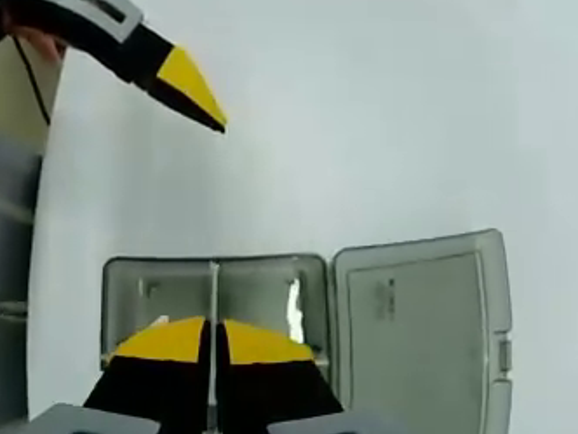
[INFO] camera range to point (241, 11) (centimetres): 27.7
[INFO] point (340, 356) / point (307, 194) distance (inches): 4.2
